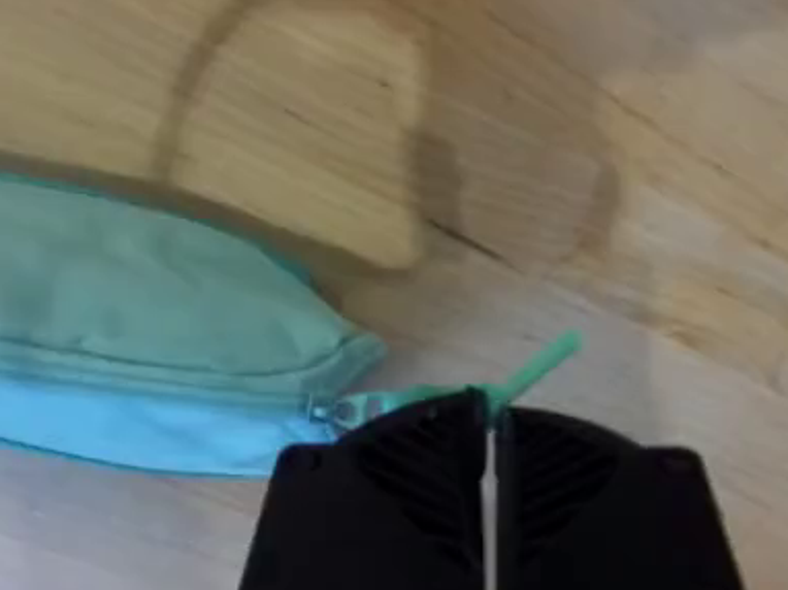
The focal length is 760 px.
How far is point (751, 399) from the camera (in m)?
0.30
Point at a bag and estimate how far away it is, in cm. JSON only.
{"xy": [42, 316], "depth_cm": 22.7}
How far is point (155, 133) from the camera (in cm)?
23.9
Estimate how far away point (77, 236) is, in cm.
23.3
